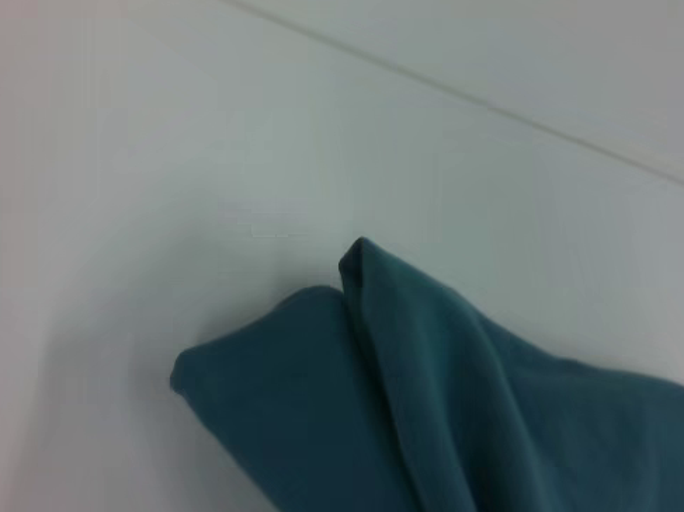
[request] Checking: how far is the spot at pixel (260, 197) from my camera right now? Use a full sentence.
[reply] From the look of it, the spot at pixel (260, 197) is 30.3 centimeters from the camera.
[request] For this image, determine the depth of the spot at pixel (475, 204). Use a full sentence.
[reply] The range from the camera to the spot at pixel (475, 204) is 35.3 centimeters.
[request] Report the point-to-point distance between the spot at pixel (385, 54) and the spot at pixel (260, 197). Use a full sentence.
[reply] The segment joining the spot at pixel (385, 54) and the spot at pixel (260, 197) has a length of 10.2 centimeters.
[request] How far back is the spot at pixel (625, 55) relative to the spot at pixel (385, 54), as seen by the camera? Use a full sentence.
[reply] The spot at pixel (625, 55) sits deeper in the scene than the spot at pixel (385, 54), by 8.5 centimeters.
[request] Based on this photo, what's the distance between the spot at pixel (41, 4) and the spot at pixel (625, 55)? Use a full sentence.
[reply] Between the spot at pixel (41, 4) and the spot at pixel (625, 55), the distance is 29.4 centimeters.
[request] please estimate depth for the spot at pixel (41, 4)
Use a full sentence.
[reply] The spot at pixel (41, 4) lies at roughly 29.3 centimeters from the camera.
